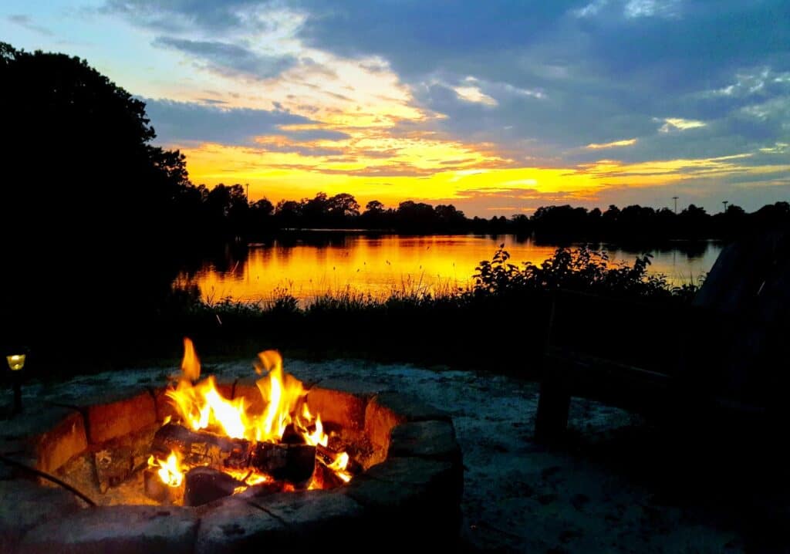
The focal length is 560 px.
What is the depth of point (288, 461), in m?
3.004
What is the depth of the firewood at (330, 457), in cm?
343.3
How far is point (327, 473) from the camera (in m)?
3.219
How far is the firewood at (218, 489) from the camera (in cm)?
289.8
